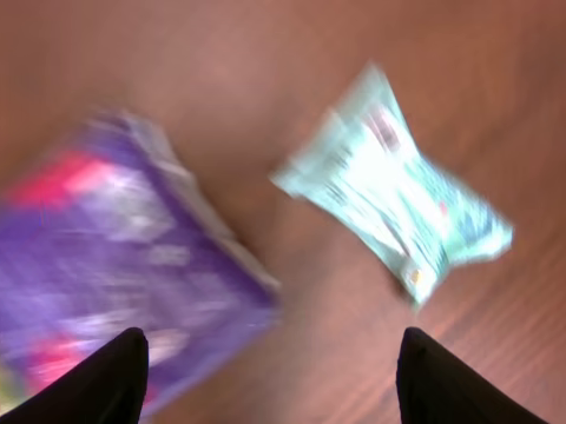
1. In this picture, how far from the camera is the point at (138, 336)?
Roughly 8.8 cm from the viewpoint.
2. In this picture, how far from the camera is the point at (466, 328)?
Roughly 27.0 cm from the viewpoint.
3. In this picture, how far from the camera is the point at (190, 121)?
Roughly 22.6 cm from the viewpoint.
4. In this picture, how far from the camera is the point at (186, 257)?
Roughly 18.3 cm from the viewpoint.
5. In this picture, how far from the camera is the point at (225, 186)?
Roughly 23.4 cm from the viewpoint.
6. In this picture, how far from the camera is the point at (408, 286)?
Roughly 23.4 cm from the viewpoint.
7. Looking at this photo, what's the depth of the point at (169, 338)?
The depth is 18.6 cm.
